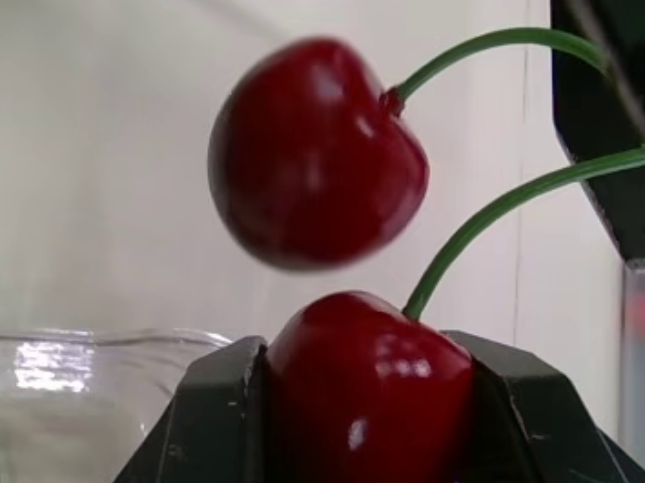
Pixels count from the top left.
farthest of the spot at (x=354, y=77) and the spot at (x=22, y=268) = spot at (x=22, y=268)
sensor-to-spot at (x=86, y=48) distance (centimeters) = 25.0
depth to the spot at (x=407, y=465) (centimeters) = 7.6
